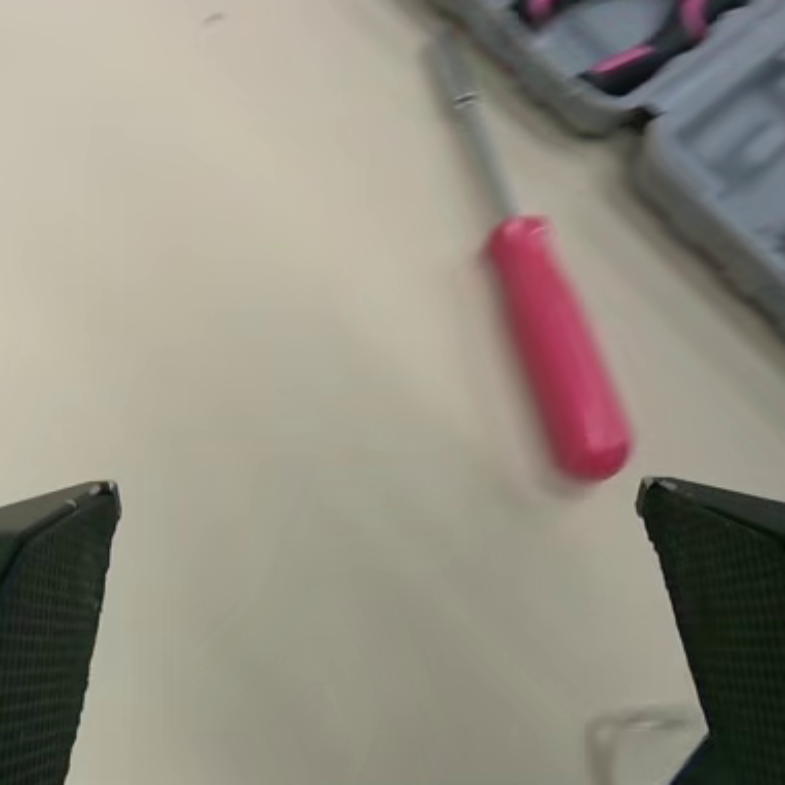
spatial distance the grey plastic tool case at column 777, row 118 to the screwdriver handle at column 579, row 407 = 15.1 cm
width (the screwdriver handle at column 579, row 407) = 2.1 cm
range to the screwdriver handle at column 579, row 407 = 22.9 cm
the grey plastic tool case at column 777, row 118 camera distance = 28.7 cm
